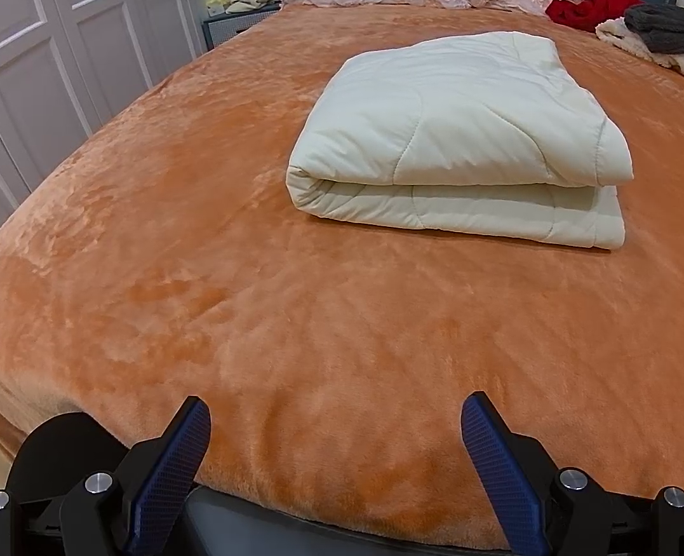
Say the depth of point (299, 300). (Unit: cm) Its depth is about 25.9 cm.
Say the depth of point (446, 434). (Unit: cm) Its depth is about 19.0 cm.
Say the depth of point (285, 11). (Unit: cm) Its depth is about 123.4 cm.
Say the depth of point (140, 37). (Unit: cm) Its depth is about 127.2 cm.
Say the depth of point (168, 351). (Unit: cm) Its depth is about 23.8 cm.
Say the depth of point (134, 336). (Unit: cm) Its depth is about 24.7 cm.
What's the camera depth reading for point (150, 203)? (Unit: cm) Looks like 37.0 cm.
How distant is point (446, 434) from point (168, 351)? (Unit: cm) Around 17.9 cm.
